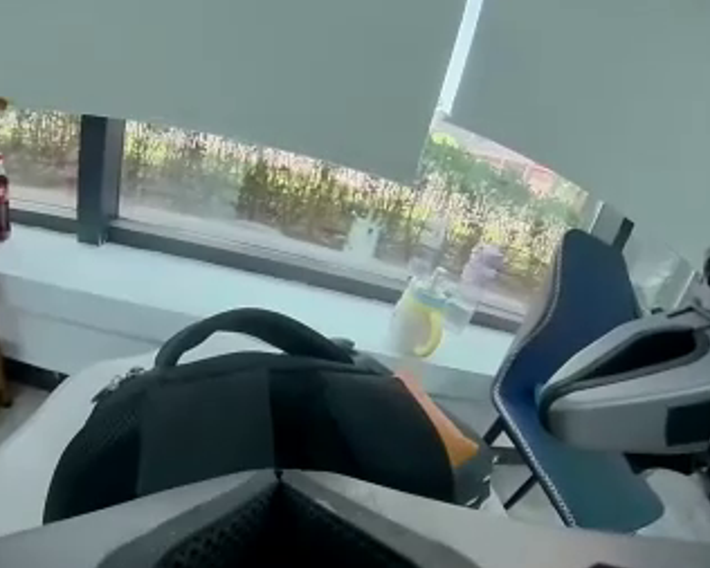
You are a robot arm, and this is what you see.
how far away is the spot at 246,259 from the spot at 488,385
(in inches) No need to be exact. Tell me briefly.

approx 32 inches

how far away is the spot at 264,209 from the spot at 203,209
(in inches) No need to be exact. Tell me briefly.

approx 8 inches

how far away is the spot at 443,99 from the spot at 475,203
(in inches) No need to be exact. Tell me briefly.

approx 16 inches

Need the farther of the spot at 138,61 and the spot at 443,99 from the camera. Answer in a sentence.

That's the spot at 443,99.

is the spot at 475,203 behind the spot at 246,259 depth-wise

Yes.

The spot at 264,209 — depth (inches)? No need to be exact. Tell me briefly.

Maybe 41 inches.

